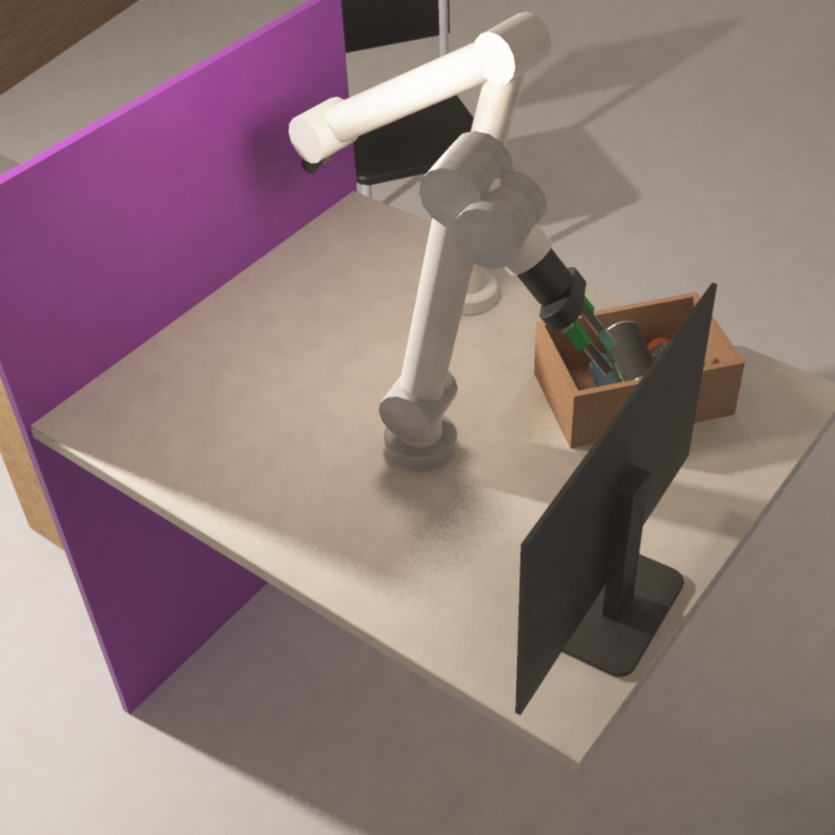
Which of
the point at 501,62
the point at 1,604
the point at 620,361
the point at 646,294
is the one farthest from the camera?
the point at 646,294

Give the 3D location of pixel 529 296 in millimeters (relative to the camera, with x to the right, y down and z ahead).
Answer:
(219, -237, 2357)

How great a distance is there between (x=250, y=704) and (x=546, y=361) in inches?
46.66

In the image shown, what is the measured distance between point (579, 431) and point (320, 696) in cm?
109.5

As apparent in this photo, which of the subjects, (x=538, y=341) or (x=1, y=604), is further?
(x=1, y=604)

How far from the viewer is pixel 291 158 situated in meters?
2.43

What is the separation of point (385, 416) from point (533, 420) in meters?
0.29

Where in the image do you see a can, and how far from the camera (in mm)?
[629,351], 2030 mm

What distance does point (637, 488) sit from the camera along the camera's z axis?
1.60 meters

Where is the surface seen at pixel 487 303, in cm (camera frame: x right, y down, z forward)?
(13.4, -21.8, 231.2)

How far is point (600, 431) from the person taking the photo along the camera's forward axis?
6.690ft

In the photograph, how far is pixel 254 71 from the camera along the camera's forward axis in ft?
7.36

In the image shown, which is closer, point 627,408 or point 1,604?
point 627,408

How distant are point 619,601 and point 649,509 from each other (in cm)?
15.7

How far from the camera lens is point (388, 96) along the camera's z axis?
79.43 inches

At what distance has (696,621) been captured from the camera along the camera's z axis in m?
2.89

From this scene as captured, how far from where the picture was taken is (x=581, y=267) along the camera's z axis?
3.93 meters

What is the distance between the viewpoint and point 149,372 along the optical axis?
223.3 cm
